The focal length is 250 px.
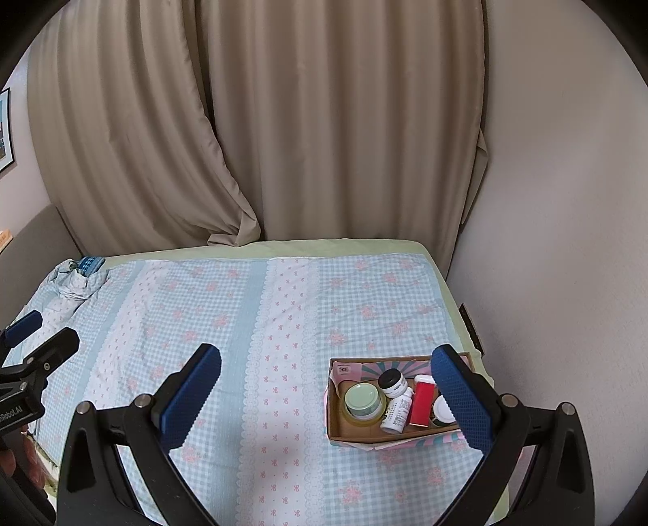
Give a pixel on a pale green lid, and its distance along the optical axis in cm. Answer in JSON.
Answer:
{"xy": [362, 400], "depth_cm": 43.2}

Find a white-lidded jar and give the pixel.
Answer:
(442,408)

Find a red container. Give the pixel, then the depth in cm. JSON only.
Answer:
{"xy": [423, 402], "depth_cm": 44.2}

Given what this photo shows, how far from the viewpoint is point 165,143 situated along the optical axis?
0.674 m

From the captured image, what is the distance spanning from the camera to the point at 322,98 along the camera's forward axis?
2.027 feet

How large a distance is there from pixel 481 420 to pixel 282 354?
1.860ft

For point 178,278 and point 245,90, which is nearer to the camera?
point 245,90

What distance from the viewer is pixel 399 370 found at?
1.589ft

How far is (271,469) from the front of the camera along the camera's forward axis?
38.1 centimetres

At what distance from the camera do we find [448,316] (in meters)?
0.638

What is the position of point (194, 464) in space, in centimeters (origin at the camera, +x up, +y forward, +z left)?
(-41.3, 36.7, 28.3)

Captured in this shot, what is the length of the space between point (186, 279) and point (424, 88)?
3.393 feet

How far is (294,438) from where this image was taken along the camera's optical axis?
434mm

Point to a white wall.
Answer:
[567,243]

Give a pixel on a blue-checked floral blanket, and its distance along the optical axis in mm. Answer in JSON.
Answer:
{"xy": [250, 323], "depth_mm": 660}

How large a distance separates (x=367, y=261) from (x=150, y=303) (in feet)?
2.511

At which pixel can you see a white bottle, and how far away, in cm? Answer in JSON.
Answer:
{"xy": [397, 415], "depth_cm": 42.2}

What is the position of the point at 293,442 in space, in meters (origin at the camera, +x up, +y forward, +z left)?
(-0.346, 0.427, 0.063)

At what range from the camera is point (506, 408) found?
0.058m

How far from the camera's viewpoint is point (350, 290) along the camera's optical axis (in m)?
0.726

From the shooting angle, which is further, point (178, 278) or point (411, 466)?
point (178, 278)

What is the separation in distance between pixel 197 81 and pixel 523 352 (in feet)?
4.166

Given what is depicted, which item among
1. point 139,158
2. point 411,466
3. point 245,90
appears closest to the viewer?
point 411,466
